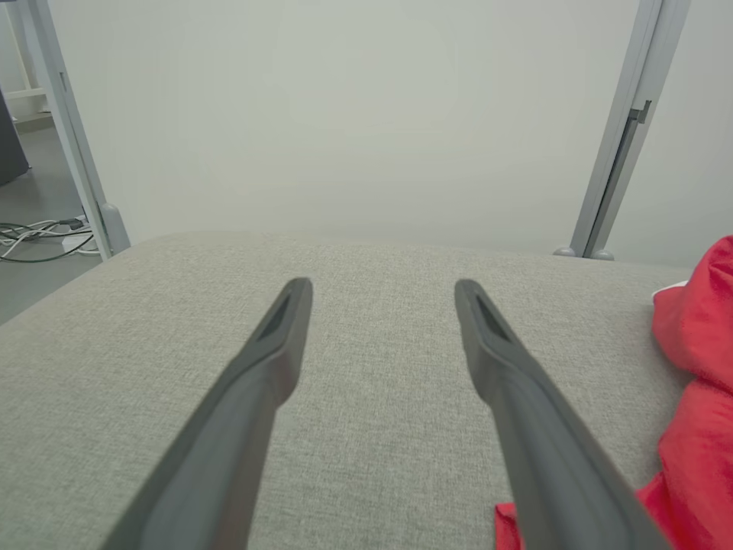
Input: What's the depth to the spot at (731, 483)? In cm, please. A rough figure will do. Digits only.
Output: 15
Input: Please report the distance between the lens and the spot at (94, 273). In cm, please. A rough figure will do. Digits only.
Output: 40
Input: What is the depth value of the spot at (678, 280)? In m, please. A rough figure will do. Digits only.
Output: 0.35
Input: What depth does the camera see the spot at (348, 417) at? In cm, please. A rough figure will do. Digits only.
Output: 22
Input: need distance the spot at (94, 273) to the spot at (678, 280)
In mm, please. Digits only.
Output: 595
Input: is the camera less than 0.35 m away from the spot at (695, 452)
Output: Yep.
